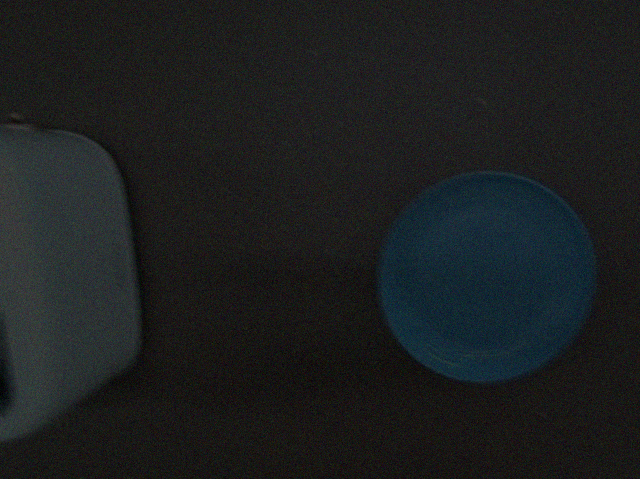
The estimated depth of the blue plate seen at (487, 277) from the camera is 20.7 inches.
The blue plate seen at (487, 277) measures 7.9 inches across.
